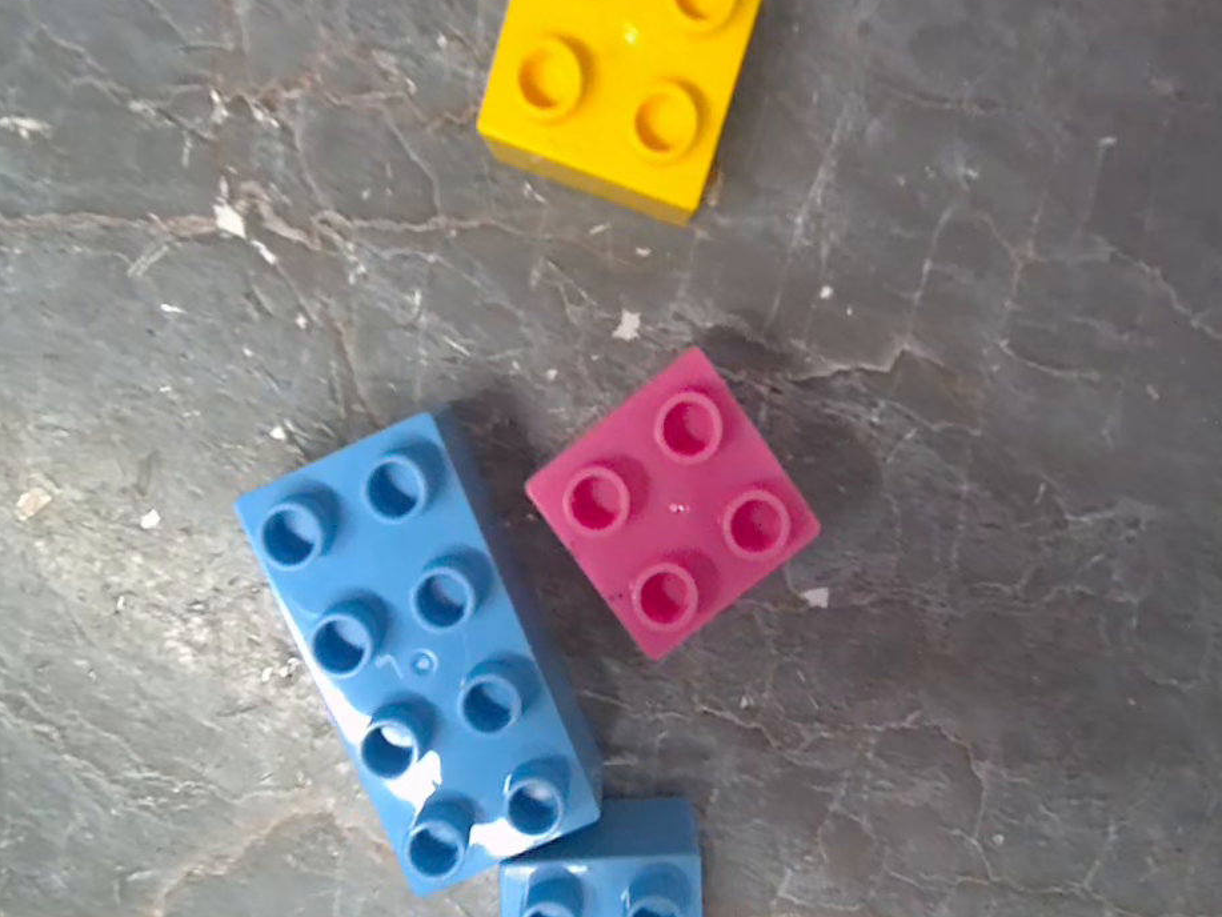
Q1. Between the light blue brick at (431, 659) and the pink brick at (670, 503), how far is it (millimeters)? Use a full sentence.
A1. The segment joining the pink brick at (670, 503) and the light blue brick at (431, 659) has a length of 41 mm.

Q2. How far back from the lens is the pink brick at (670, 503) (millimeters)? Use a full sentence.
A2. From the viewpoint of this photo, the pink brick at (670, 503) is 130 mm away.

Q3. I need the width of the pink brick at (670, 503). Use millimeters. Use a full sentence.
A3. The true width of the pink brick at (670, 503) is 31 mm.

